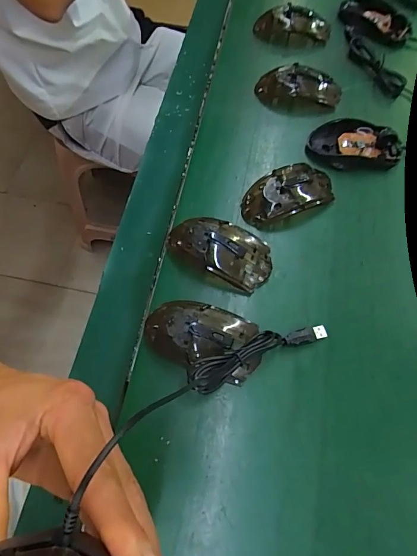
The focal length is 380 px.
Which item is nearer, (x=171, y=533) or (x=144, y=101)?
(x=171, y=533)

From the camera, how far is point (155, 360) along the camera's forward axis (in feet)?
1.156

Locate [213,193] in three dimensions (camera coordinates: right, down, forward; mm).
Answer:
(6, -97, 432)

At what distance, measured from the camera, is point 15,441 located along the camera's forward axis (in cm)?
17.8

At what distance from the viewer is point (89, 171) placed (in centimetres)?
149.3

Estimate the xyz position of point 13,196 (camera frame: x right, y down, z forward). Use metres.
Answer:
(-0.706, -0.293, 1.358)

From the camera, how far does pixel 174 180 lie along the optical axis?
43.6cm

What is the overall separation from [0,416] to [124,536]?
8.9cm

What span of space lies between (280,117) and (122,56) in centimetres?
42.0

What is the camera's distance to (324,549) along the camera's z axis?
295 mm

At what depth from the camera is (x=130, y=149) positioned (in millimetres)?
816

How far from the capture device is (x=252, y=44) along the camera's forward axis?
548mm

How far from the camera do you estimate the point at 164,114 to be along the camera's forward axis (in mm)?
475

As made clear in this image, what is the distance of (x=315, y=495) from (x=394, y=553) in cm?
7.6

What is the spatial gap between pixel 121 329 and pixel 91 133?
58.4 cm

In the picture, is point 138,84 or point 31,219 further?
point 31,219

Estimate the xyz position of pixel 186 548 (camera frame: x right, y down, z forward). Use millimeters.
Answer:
(-17, 210, 292)

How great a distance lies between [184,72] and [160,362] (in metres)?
0.394

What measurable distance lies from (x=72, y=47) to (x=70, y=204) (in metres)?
0.687

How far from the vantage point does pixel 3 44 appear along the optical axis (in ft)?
2.189

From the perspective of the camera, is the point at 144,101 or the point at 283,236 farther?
the point at 144,101

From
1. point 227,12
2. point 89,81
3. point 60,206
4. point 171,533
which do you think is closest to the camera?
point 171,533

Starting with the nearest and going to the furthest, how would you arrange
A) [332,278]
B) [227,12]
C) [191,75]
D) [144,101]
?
[332,278] < [191,75] < [227,12] < [144,101]
